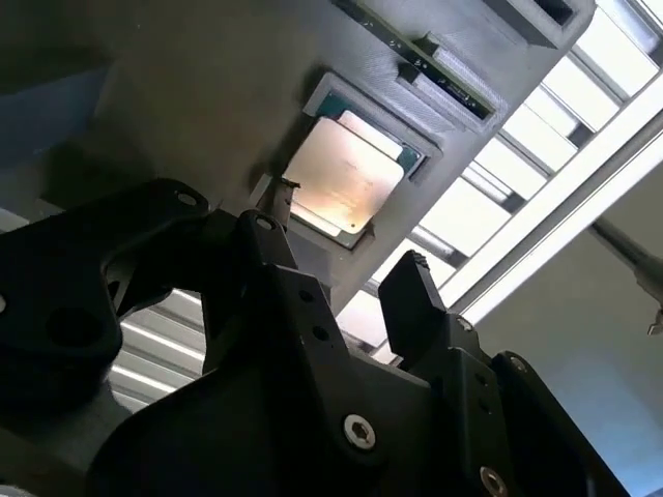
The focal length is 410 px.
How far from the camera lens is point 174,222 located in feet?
0.32

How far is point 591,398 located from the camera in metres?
1.60

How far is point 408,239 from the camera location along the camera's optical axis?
0.21 metres

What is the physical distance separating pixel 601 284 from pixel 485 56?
1.39m

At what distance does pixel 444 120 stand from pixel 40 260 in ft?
0.49

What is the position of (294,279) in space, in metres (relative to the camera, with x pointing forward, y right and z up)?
(0.092, -0.008, -0.007)

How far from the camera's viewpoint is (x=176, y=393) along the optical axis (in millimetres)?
66

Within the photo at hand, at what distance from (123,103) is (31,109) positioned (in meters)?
0.05

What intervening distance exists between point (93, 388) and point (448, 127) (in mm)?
156

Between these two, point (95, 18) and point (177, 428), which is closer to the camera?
point (177, 428)

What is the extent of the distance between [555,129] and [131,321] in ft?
0.79

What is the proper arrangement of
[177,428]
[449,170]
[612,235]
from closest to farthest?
[177,428], [449,170], [612,235]

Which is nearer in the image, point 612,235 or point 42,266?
point 42,266

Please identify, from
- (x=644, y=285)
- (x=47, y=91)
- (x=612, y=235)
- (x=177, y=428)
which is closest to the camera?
(x=177, y=428)

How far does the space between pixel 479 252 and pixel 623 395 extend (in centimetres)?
184.4

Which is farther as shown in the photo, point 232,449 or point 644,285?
point 644,285

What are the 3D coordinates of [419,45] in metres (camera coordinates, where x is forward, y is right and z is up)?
(0.152, 0.033, 0.076)

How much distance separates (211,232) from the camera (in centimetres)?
11.1

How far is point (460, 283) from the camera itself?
22.5 cm

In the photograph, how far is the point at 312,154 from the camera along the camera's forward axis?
16.2 centimetres

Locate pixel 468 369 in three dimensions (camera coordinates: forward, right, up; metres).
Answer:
(0.092, 0.031, -0.027)

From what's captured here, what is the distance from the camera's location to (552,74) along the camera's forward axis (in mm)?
168

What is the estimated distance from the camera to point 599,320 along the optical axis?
1366mm
